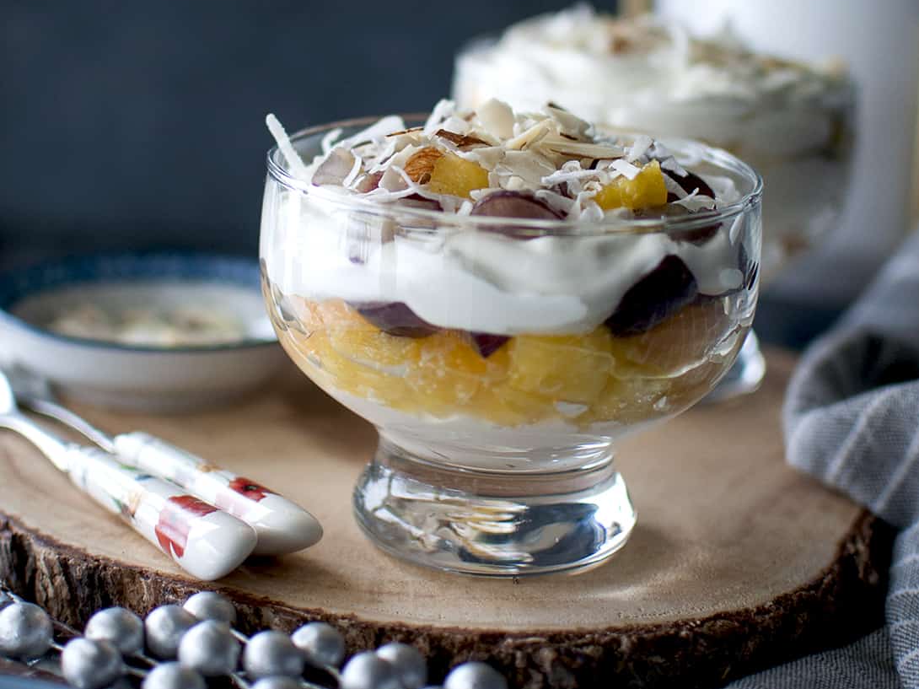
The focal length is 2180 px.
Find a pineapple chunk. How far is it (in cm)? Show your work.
Position in the image: (561, 367)
Endpoints: (509, 368), (613, 363)
Size in pixels = sqrt((613 - 509)**2 + (368 - 363)**2) = 104 px
Physical size ~ 2.0 cm
Depth = focal length * physical size / size in pixels = 2180 * 2.0 / 104 = 41.9 cm
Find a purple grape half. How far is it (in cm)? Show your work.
Position in the image: (652, 298)
Endpoints: (611, 333), (687, 269)
Size in pixels = sqrt((687 - 611)**2 + (333 - 269)**2) = 99 px
Physical size ~ 1.9 cm
Depth = focal length * physical size / size in pixels = 2180 * 1.9 / 99 = 41.8 cm
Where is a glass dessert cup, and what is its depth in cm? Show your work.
Position in the image: (503, 356)
Endpoints: (284, 347), (732, 361)
Size in pixels = sqrt((732 - 284)**2 + (361 - 347)**2) = 448 px
Physical size ~ 8.9 cm
Depth = focal length * physical size / size in pixels = 2180 * 8.9 / 448 = 43.3 cm
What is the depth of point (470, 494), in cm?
46.5
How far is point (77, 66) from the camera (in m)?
0.943
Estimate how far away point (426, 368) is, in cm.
42.6
